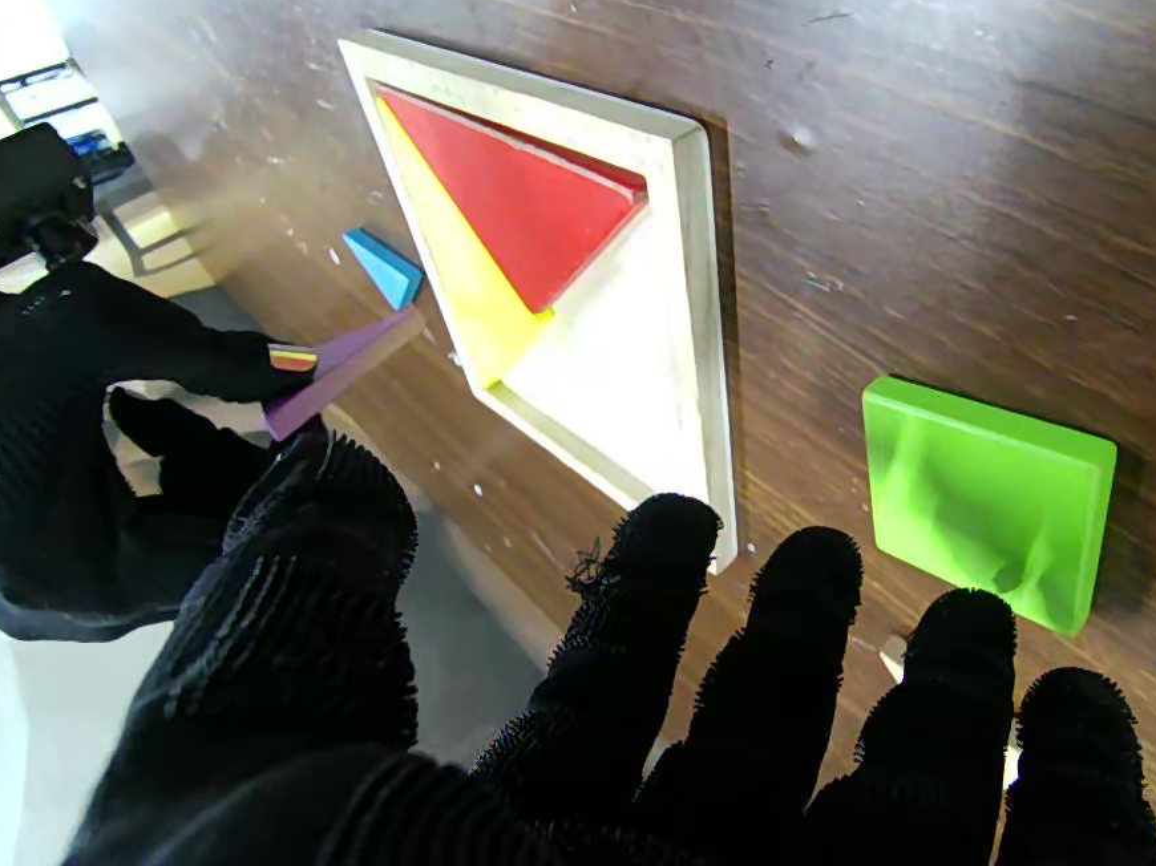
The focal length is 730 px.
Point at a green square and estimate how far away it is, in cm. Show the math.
Location: (993, 478)
Endpoints: (869, 473), (1100, 541)
Size in pixels = √((1100 − 869)² + (541 − 473)²) = 241 px
Real size ≈ 5.0 cm
Distance from the camera = focal length × real size / size in pixels = 730 × 5.0 / 241 = 15.1 cm
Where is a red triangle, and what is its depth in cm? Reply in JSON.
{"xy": [544, 199], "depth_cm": 20.5}
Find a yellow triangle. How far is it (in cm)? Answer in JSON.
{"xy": [490, 323], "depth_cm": 30.3}
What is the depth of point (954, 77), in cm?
11.3
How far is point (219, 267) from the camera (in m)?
0.822
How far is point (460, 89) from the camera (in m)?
0.205
